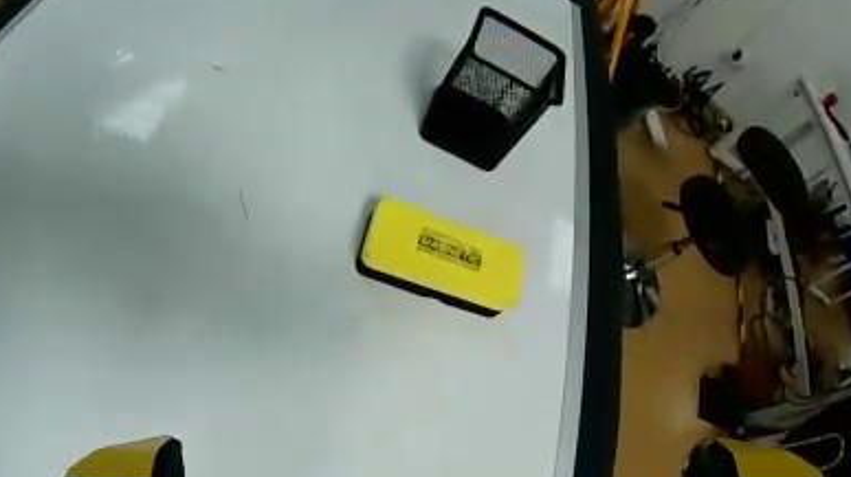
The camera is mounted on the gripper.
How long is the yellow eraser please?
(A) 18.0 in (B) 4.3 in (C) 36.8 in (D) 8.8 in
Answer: B
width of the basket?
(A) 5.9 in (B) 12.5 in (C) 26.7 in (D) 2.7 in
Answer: D
